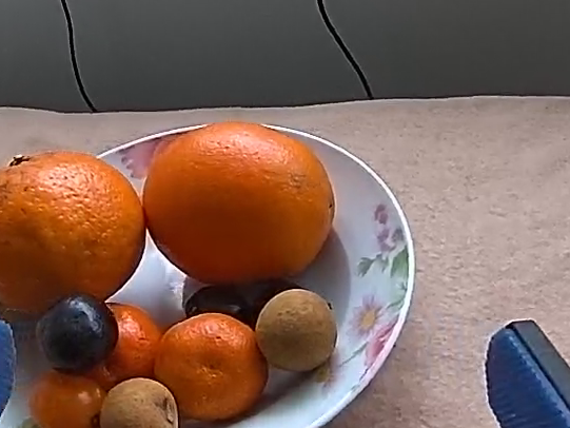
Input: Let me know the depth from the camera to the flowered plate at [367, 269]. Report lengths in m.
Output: 0.232 m
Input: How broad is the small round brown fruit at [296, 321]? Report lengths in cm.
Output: 2.5 cm
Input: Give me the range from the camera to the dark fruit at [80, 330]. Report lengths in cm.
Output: 19.0 cm
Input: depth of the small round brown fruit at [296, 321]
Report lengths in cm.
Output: 19.5 cm
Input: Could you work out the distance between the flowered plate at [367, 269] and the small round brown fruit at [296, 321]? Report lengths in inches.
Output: 1.9 in
